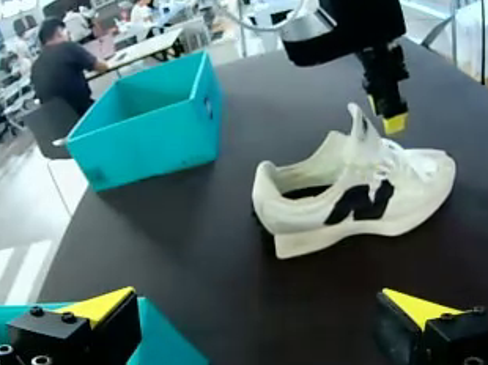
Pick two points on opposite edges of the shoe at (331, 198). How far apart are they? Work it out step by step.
Real size ≈ 20.6 cm
Opposite edges: (274, 237), (407, 149)
Size in the image = √((407 − 274)² + (237 − 149)²) = 159 px
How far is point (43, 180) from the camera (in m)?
2.71
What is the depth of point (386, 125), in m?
0.34
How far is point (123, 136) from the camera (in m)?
0.61
